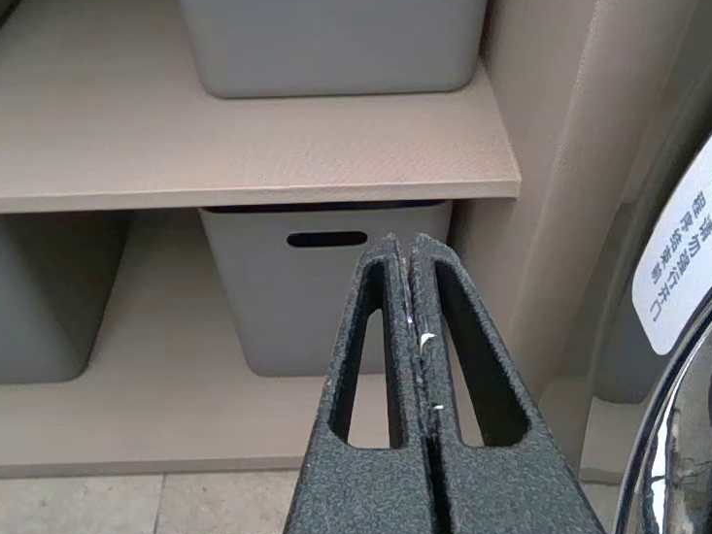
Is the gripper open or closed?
The gripper's fingers are closed together at the tips.

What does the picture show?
A dark gripper points toward beige shelves holding plain grey bins, with a shiny rounded object with a white label at the right.

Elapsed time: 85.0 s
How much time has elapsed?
The elapsed time is 85.0 s.

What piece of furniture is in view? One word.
Shelf

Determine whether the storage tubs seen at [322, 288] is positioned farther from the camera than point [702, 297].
yes

